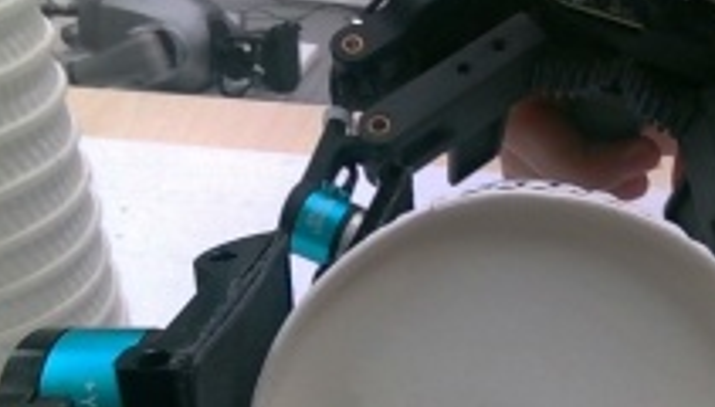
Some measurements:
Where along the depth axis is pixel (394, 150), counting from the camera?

Approx. 0.158 metres

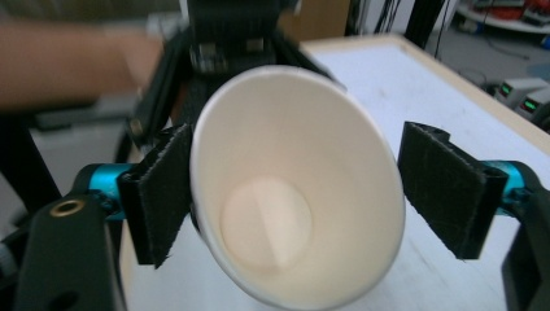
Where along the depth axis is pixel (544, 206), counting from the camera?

Approx. 0.067 metres

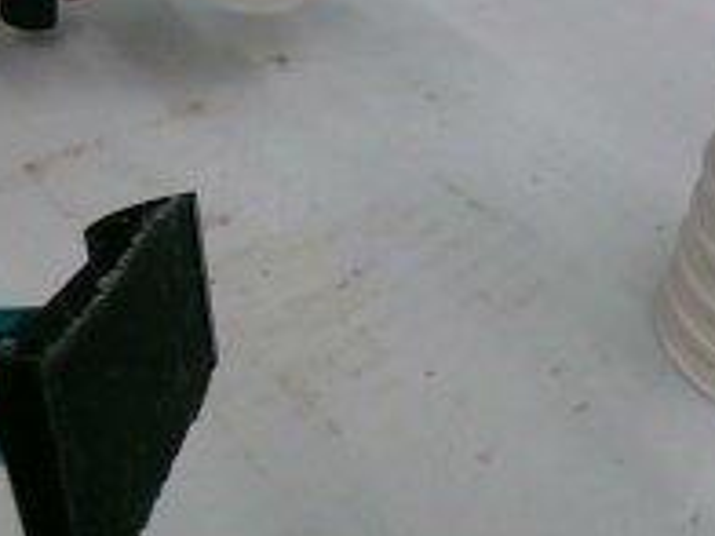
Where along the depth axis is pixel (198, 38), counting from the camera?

Approx. 0.386 metres

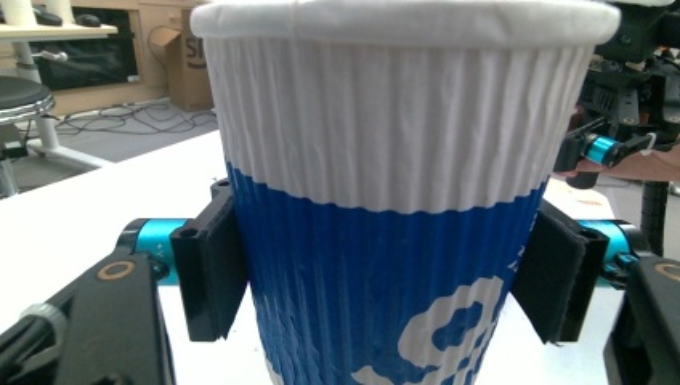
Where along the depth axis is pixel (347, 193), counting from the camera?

Approx. 0.057 metres

